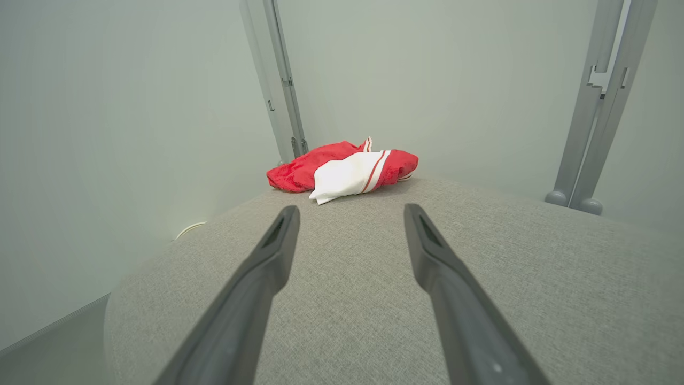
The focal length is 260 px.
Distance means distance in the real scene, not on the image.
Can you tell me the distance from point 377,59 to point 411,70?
0.126 metres

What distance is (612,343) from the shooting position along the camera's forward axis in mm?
180

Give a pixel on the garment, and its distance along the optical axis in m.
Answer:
[347, 168], 0.439 m

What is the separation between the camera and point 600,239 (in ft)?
0.908

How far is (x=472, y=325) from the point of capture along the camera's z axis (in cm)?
6.0

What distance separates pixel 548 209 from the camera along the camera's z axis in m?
0.343

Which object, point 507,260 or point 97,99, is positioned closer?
point 507,260

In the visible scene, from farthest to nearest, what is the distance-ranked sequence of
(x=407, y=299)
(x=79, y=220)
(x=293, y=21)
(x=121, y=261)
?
(x=293, y=21)
(x=121, y=261)
(x=79, y=220)
(x=407, y=299)

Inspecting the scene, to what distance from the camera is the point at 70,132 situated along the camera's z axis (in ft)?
1.942

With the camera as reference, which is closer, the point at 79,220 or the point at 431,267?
the point at 431,267

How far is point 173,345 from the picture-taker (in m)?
0.254

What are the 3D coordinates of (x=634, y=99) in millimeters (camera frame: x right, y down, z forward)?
(519, -162, 440)

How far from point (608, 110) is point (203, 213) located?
41.07 inches

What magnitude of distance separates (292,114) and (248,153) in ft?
1.284

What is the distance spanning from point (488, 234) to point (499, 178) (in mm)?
445

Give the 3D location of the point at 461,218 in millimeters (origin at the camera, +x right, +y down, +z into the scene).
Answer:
(154, 36, 336)

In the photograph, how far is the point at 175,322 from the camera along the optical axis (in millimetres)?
276

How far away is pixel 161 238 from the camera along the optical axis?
785mm
